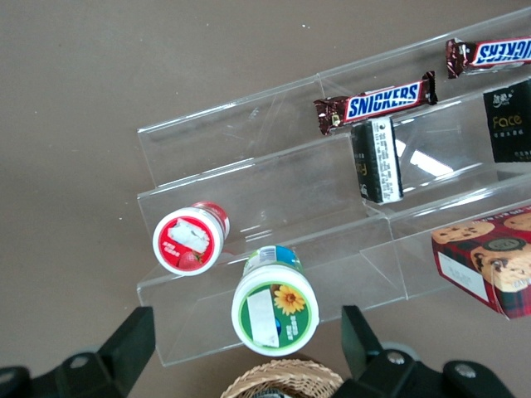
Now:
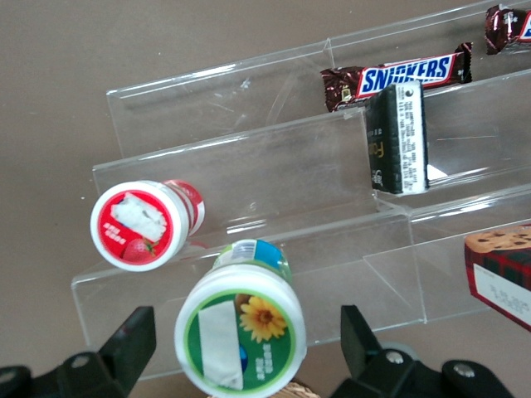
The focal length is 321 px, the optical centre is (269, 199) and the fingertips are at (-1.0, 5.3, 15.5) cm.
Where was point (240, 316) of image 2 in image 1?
[274, 298]
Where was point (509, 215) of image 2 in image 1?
[467, 212]
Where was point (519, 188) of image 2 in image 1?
[472, 192]
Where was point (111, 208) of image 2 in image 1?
[168, 230]
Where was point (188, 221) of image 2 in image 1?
[223, 235]
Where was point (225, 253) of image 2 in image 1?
[253, 257]
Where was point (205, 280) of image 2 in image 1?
[248, 277]
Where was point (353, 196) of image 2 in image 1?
[347, 203]
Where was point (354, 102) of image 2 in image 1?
[343, 125]
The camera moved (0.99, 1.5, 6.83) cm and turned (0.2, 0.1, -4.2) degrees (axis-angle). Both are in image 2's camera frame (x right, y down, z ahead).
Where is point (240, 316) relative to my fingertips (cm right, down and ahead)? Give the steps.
Match in image 1: (274, 298)
Lens distortion: small
With the camera's turn undone = (274, 298) rotated by (-0.2, -0.1, 4.2) degrees = (266, 299)
Disparity in x = 266 - 240 = 26 px
Pixels from centre = 266 - 269 = -3 px
Depth = (focal length · move right - pixels from centre · move ahead) / disparity = (321 · 0.99 - (-3) · 6.83) / 26 = (317.79 - (-20.49)) / 26 = 338.28 / 26 = 13.0 cm
Right of the camera = (x - centre x) · depth / focal length = (240 - 269) · 13.0 / 321 = -1.2 cm
Down from the camera = (y - centre y) · depth / focal length = (316 - 199) · 13.0 / 321 = 4.7 cm
Offset = (right, down, depth) - fingertips = (-1.2, 4.7, 13.0) - (-1.0, 5.3, 15.5) = (-0.2, -0.6, -2.5) cm
If I closed now, would that point be between the fingertips? yes
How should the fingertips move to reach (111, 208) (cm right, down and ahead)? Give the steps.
Match in image 1: (168, 230)
Lens distortion: small
With the camera's turn undone = (168, 230) rotated by (-0.2, -0.1, 4.2) degrees = (165, 224)
Disparity in x = 165 - 111 = 54 px
Pixels from centre = 165 - 269 = -104 px
Depth = (focal length · move right - pixels from centre · move ahead) / disparity = (321 · 0.99 - (-104) · 6.83) / 54 = (317.79 - (-710.32)) / 54 = 1028.11 / 54 = 19.0 cm
Right of the camera = (x - centre x) · depth / focal length = (111 - 269) · 19.0 / 321 = -9.4 cm
Down from the camera = (y - centre y) · depth / focal length = (208 - 199) · 19.0 / 321 = 0.5 cm
Offset = (right, down, depth) - fingertips = (-9.4, 0.5, 19.0) - (-1.0, 5.3, 15.5) = (-8.4, -4.8, 3.5) cm
If I closed now, would that point be between the fingertips? no
